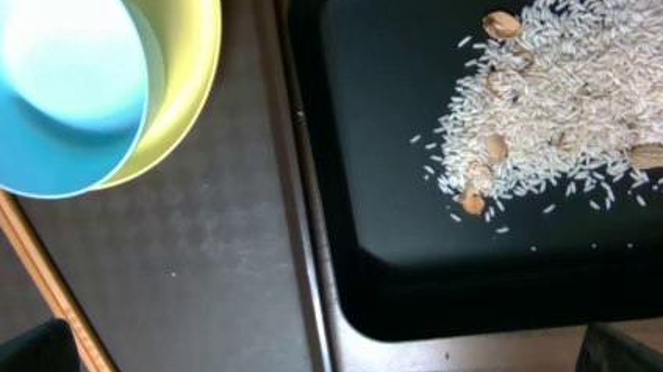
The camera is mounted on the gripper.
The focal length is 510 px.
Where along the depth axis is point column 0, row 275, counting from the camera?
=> about 32.2 cm
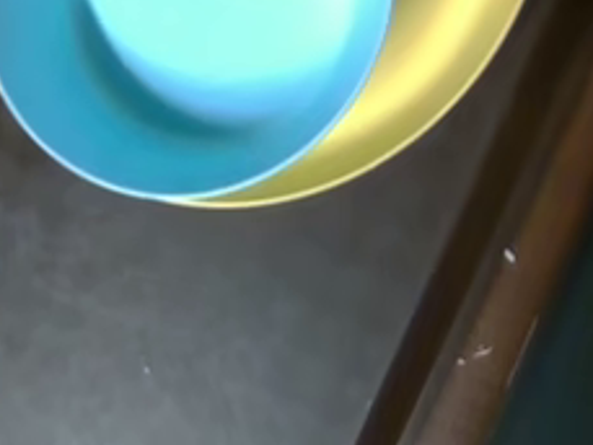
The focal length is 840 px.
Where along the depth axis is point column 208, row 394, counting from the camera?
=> about 29.8 cm
